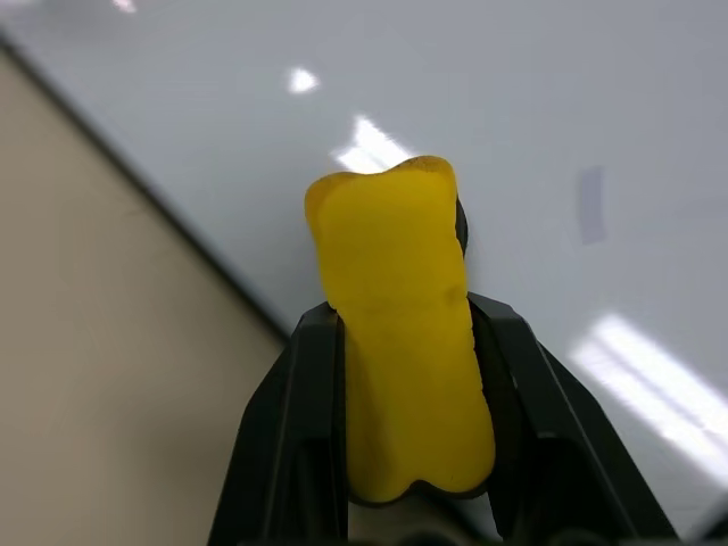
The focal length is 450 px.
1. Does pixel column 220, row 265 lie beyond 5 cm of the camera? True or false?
true
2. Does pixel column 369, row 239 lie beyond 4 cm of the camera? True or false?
true
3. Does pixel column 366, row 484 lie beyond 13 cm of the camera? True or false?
false
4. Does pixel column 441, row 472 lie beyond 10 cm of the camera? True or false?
false
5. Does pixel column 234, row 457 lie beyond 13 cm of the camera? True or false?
false
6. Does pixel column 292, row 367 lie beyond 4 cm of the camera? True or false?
true
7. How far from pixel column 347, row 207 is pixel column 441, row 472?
From pixel column 441, row 472 to pixel column 347, row 207 it is 5.2 cm.
